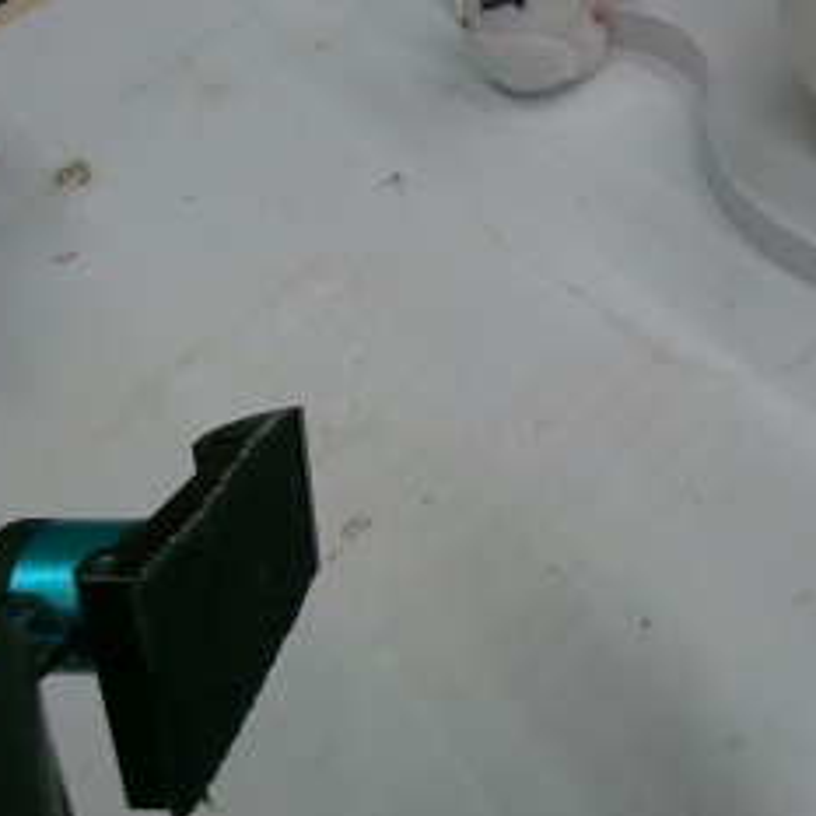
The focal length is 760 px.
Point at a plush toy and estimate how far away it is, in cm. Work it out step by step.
Position in the image: (537, 40)
Endpoints: (471, 47), (604, 47)
Span in pixels = 604 - 471 = 133 px
Physical span: about 5.1 cm
Depth = focal length * physical span / span in pixels = 760 * 5.1 / 133 = 29.1 cm
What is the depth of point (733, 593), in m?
0.183
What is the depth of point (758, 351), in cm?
21.9
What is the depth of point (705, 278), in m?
0.235
